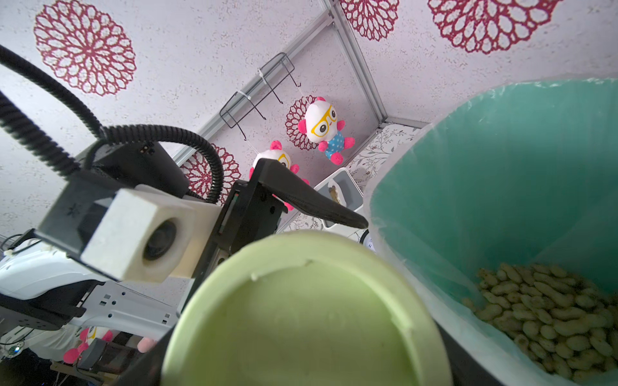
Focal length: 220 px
Comparing the spot at pixel (520, 154) and the spot at pixel (322, 21), the more distant object is the spot at pixel (322, 21).
In this image, the depth of the bin at (502, 167) is roughly 10.3 inches.
The vector from the bin at (502, 167) to the spot at pixel (322, 21) has a length of 23.7 inches.
